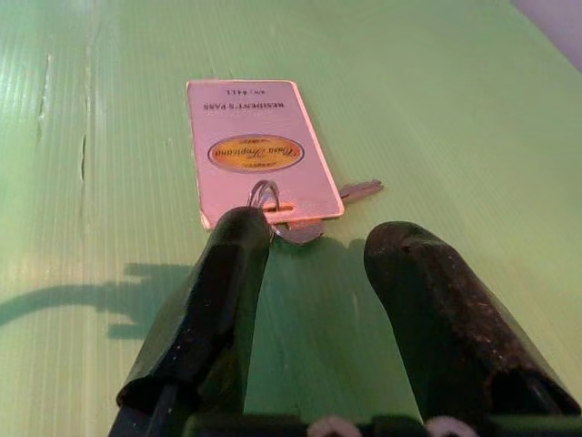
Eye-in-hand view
distance from camera to the surface at x=450, y=300 (m): 0.066
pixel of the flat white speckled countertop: not in this picture
keys position in the image: x=302, y=234
farther from viewpoint the surface at x=253, y=235 vs the surface at x=513, y=257: surface at x=513, y=257
